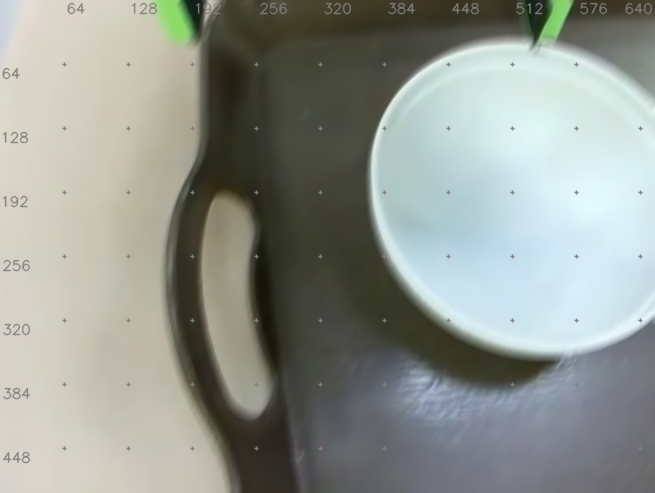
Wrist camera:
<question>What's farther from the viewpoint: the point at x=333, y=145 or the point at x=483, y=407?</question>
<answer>It's the point at x=333, y=145.</answer>
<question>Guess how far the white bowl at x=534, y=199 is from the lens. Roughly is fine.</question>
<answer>It's about 23 centimeters away.</answer>
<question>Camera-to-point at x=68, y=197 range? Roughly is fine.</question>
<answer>Approximately 25 centimeters.</answer>
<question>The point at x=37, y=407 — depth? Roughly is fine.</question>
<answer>The camera is 21 centimeters from the point at x=37, y=407.</answer>
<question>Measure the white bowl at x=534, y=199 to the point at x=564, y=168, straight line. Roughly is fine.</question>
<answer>roughly 2 centimeters</answer>
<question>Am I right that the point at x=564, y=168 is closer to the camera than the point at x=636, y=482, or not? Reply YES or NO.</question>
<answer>NO</answer>
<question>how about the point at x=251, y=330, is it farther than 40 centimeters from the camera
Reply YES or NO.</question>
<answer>NO</answer>
